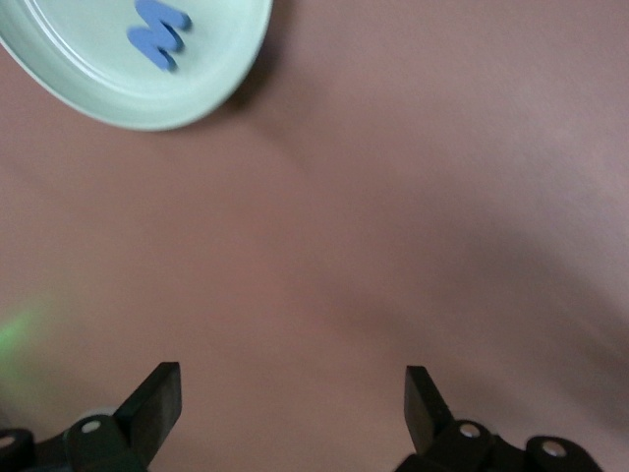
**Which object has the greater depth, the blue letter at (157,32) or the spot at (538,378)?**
spot at (538,378)

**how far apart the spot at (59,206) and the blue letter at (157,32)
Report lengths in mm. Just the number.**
193

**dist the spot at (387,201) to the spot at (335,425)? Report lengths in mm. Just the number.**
295

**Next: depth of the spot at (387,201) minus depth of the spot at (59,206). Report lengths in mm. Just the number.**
-48

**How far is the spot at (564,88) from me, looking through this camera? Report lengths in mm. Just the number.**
238

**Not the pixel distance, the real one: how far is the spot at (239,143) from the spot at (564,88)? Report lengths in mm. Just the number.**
222

